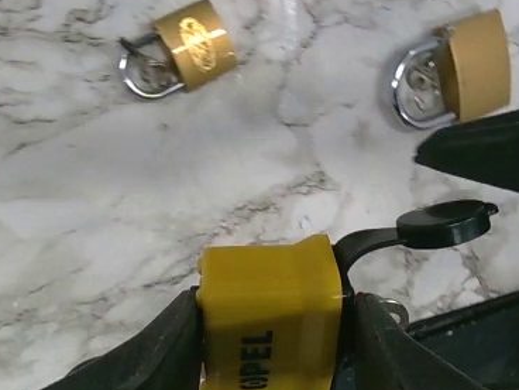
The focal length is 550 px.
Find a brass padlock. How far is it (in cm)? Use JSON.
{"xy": [186, 51], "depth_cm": 26.7}
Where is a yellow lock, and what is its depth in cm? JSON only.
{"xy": [268, 298], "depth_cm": 13.1}
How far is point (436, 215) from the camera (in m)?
0.134
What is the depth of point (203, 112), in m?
0.292
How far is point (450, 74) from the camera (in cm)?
35.9
